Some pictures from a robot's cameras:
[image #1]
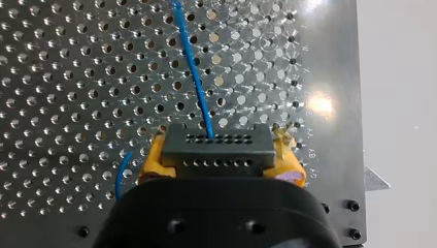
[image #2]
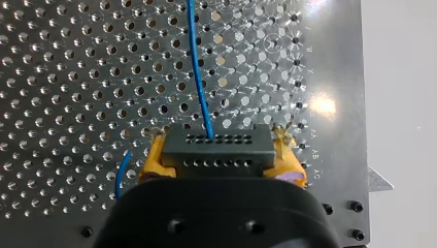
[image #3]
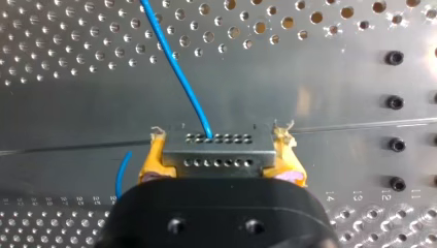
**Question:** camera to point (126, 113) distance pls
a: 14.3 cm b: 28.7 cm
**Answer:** b

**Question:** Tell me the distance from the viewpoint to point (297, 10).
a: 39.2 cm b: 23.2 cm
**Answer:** b

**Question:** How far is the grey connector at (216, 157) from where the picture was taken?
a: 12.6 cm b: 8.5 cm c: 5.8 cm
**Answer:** a

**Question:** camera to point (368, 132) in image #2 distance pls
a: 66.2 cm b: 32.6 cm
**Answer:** b

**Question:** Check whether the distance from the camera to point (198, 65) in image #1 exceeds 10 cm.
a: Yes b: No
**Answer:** a

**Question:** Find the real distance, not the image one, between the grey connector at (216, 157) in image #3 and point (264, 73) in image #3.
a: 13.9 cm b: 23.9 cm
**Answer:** a

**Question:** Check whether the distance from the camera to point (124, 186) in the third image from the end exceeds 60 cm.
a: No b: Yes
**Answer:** a

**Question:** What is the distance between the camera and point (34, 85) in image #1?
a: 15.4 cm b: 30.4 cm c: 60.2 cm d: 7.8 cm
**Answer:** b

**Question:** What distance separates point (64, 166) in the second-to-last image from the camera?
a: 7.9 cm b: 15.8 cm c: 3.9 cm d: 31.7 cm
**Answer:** d

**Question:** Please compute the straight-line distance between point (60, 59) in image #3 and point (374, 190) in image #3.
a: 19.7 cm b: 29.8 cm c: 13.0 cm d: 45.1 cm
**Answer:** b

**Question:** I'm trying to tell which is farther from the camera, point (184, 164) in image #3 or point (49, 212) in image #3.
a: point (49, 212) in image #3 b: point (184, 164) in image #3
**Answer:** a

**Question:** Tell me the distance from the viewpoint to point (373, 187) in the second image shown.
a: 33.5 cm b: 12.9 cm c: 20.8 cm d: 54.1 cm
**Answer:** a

